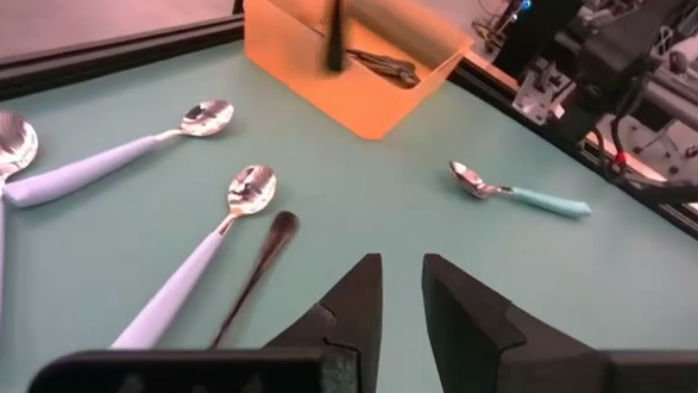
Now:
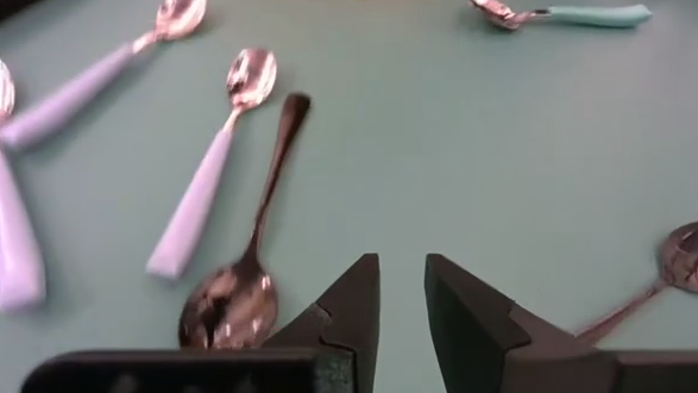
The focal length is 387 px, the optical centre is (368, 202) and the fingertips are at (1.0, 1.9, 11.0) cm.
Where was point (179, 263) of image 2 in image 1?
[145, 346]
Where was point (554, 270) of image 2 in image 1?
out of view
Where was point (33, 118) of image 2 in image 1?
[45, 179]
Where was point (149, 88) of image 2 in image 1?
[159, 176]
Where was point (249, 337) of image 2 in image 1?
out of view
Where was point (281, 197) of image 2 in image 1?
[253, 302]
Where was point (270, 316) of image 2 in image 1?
out of view
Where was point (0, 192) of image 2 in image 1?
out of view
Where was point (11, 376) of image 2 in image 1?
out of view
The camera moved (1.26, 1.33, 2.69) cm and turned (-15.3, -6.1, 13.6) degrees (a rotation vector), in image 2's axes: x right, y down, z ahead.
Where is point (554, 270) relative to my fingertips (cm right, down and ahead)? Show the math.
Match in image 1: out of view, so can't triangulate
Depth by eye ~ 21.1 cm
Right of the camera ~ 10.3 cm
Down from the camera ~ 3.7 cm
Offset = (right, down, depth) - fingertips = (10.3, 3.7, 21.1) - (1.0, 1.9, 11.0) = (9.3, 1.8, 10.1) cm
Between the fingers? no
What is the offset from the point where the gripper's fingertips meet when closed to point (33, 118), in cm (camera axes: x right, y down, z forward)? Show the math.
Match in image 1: (45, 179)
Lens distortion: small
Without the rotation = (45, 179) rotated by (15.3, 6.1, -13.6) degrees = (94, 148)
Parallax in x = 94 - 33 = 61 px
Pixels from centre = 94 - 368 = -274 px
Depth = (focal length * move right - pixels from centre * move ahead) / parallax = (387 * 1.26 - (-274) * 2.69) / 61 = (487.62 - (-737.06)) / 61 = 1224.68 / 61 = 20.1 cm
Right of the camera ~ -17.7 cm
Down from the camera ~ -4.4 cm
Offset = (right, down, depth) - fingertips = (-17.7, -4.4, 20.1) - (1.0, 1.9, 11.0) = (-18.7, -6.3, 9.1) cm
Between the fingers? no
